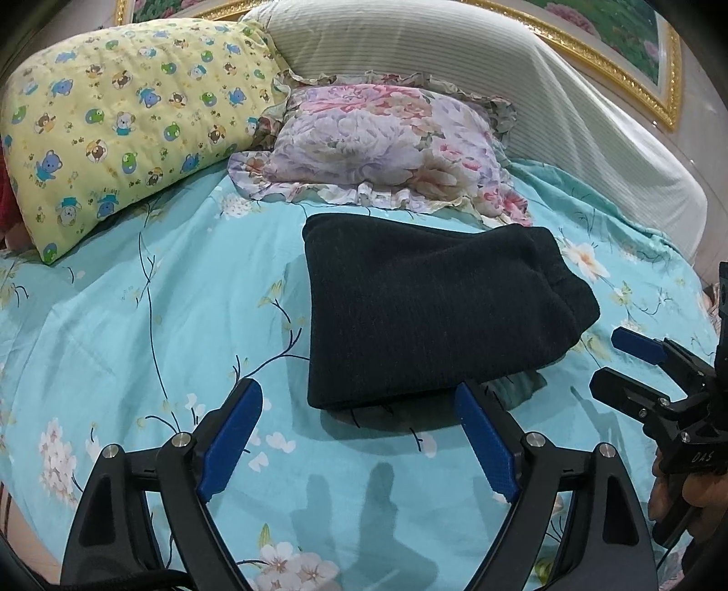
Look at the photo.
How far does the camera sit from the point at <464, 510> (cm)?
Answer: 12.7 cm
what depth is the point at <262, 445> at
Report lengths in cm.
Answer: 14.8 cm
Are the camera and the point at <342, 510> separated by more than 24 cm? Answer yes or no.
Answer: No
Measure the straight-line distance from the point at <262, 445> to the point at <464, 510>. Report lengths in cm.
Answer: 13.0 cm
